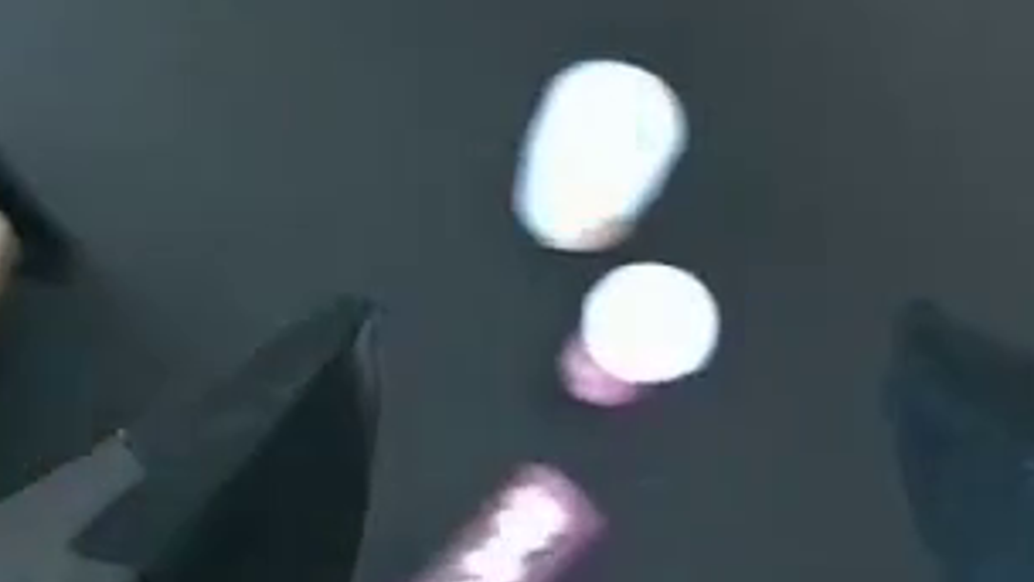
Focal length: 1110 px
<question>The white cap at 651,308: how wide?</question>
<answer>The width of the white cap at 651,308 is 3.1 cm.</answer>
